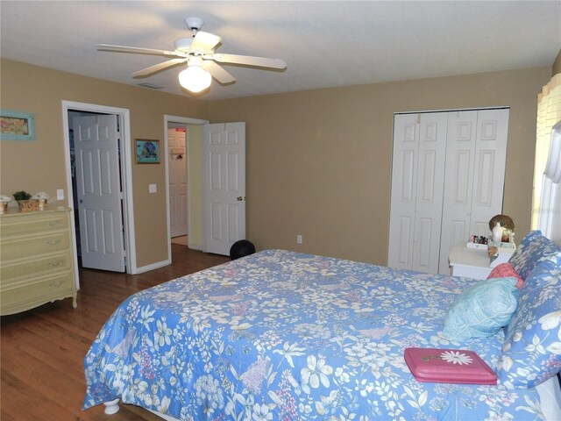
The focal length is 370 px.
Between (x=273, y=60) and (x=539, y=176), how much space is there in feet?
7.71

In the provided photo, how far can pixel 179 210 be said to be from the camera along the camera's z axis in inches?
293

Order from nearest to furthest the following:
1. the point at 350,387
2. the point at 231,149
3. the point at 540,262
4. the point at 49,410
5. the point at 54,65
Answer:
the point at 350,387 → the point at 540,262 → the point at 49,410 → the point at 54,65 → the point at 231,149

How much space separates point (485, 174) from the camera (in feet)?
13.5

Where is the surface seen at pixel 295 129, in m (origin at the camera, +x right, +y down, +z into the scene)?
(0.21, -1.13, 5.20)

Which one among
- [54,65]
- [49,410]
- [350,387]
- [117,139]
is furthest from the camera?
[117,139]

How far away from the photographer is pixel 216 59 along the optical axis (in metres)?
2.59

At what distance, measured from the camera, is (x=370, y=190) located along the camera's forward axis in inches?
188

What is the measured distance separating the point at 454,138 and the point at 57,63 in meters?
4.29

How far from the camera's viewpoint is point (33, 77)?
3811 millimetres

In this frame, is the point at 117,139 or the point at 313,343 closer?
the point at 313,343

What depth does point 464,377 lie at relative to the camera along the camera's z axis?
1398 millimetres

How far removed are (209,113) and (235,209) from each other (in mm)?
1595

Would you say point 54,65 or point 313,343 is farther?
point 54,65

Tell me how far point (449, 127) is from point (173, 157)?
16.5 ft

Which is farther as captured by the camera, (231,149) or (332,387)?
(231,149)

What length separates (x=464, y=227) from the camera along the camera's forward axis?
429cm

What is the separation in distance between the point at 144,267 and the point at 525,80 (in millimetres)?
5033

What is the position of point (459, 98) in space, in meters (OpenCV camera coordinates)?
(1.99, -1.24, 4.15)

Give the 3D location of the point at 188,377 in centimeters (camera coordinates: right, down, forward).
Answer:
(-45, 82, 184)

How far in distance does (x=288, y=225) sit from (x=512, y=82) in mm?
3172

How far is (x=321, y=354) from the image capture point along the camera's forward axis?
1.57m

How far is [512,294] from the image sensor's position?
5.51ft
